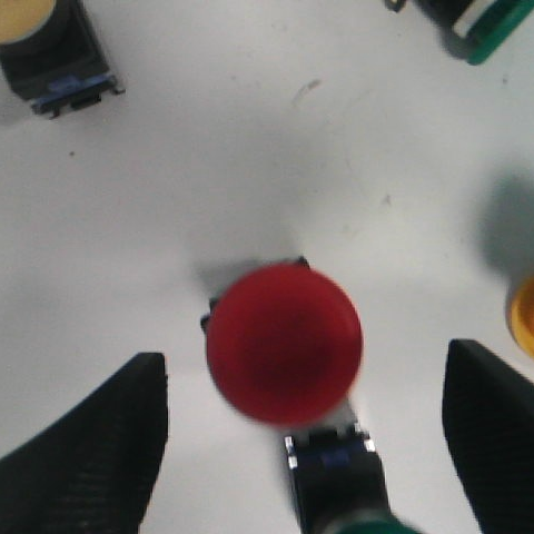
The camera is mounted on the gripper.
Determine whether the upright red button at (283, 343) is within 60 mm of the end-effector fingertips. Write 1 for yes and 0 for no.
1
